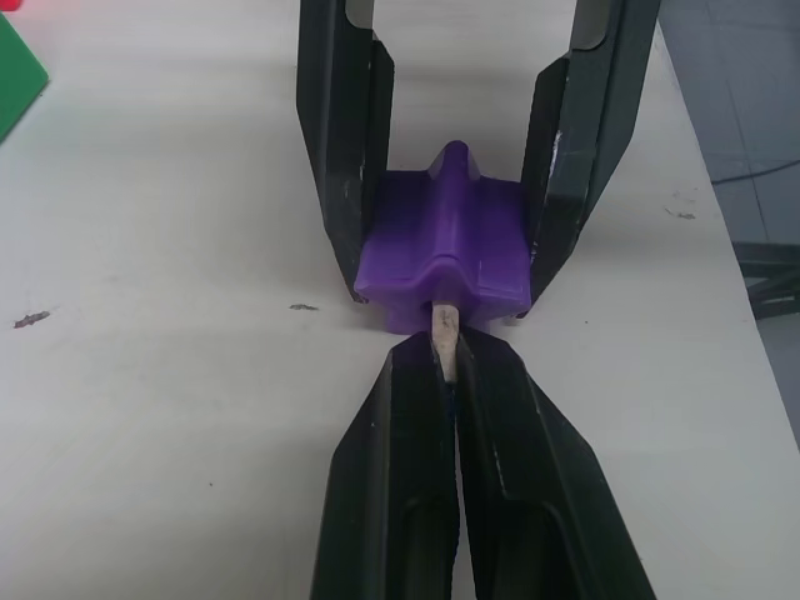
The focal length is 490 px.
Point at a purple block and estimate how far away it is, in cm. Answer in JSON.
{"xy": [448, 245], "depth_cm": 8.6}
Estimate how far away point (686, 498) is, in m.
0.093
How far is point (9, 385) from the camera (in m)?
0.105
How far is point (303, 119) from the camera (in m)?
0.091
